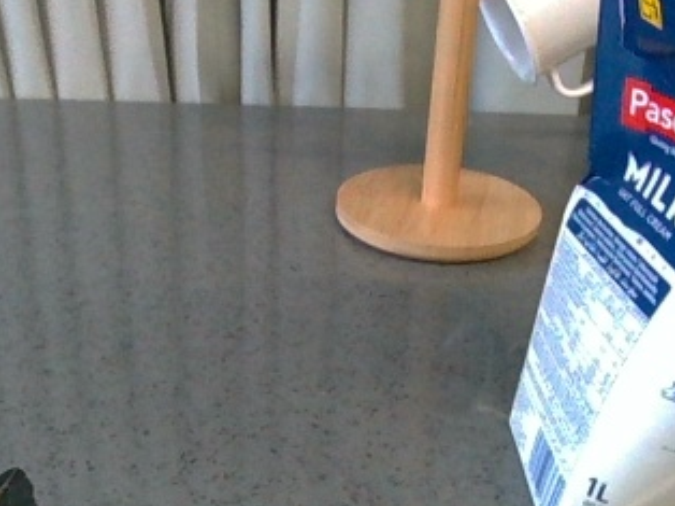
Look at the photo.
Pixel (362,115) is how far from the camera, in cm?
75.4 centimeters
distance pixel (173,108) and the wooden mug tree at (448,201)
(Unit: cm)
30.7 centimeters
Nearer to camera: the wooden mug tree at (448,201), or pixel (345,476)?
pixel (345,476)
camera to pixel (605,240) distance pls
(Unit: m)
0.284 meters
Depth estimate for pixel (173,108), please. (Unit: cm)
74.0 centimeters
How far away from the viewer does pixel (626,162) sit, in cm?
27.4 centimeters
